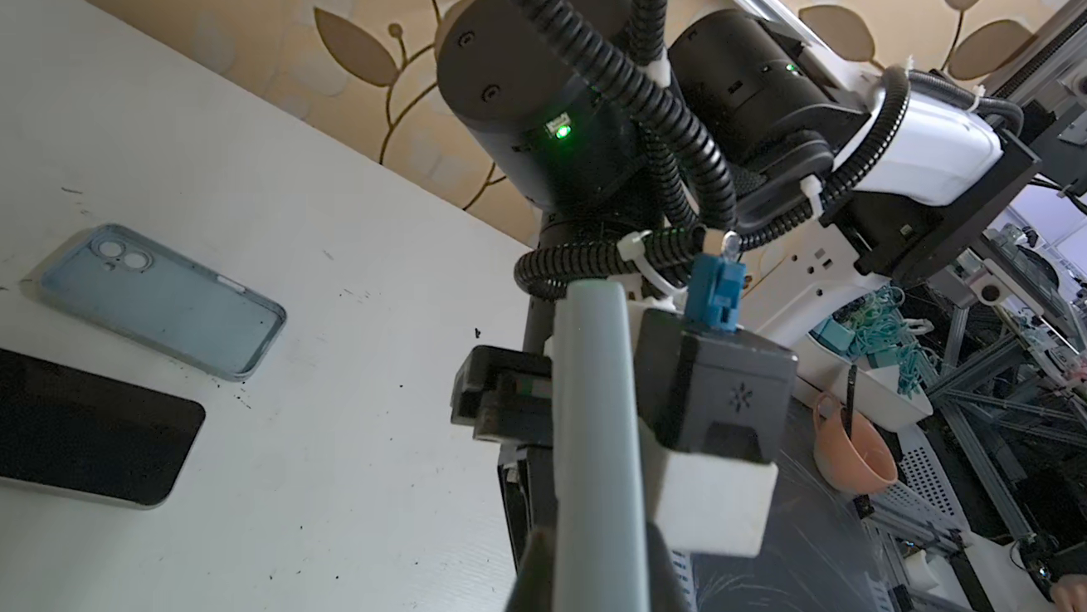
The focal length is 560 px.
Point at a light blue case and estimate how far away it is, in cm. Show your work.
Pixel: (121, 282)
Edges: (144, 343), (181, 255)
Size in pixels = √((181 − 144)² + (343 − 255)²) = 95 px
True size ≈ 7.6 cm
Depth = focal length × true size / size in pixels = 560 × 7.6 / 95 = 44.8 cm
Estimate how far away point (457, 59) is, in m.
0.20
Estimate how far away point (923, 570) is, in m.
0.82
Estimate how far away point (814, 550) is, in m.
0.72
